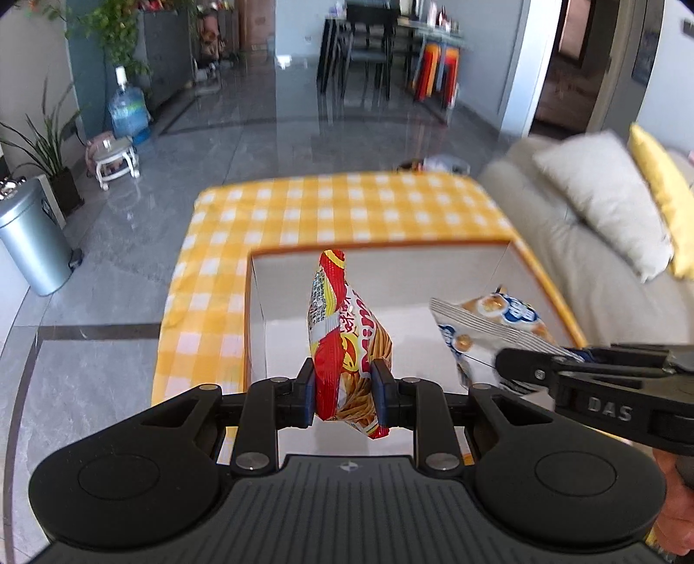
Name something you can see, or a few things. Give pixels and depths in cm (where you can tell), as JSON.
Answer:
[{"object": "blue water bottle", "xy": [128, 111]}, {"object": "silver metal bin", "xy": [33, 243]}, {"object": "potted plant", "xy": [48, 148]}, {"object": "beige sofa", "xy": [599, 269], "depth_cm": 51.7}, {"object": "glossy grey tiled floor", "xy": [260, 143], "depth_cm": 163.7}, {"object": "grey cushion", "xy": [607, 200], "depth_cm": 52.0}]

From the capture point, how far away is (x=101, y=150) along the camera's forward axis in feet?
4.003

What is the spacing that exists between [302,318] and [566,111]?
351.4 centimetres

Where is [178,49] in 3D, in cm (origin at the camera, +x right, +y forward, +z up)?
(-157.8, 206.3, 222.9)

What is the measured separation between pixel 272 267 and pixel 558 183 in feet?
2.206

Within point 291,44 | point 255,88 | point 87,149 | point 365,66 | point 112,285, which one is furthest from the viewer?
point 291,44

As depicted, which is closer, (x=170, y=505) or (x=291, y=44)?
(x=170, y=505)

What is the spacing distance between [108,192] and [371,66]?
296.0 cm

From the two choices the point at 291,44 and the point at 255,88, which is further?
the point at 291,44

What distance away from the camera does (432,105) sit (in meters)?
2.367

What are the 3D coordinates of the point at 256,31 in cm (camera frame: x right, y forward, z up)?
(-147.1, 381.0, 414.1)

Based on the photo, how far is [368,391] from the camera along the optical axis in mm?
131

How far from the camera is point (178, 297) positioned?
385 millimetres

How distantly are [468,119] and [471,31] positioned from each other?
2.754ft

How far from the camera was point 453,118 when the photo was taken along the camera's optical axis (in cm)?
221.9

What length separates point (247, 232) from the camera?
0.479 meters

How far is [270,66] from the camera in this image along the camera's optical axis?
3.285 m

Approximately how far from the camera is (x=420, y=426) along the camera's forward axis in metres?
0.074
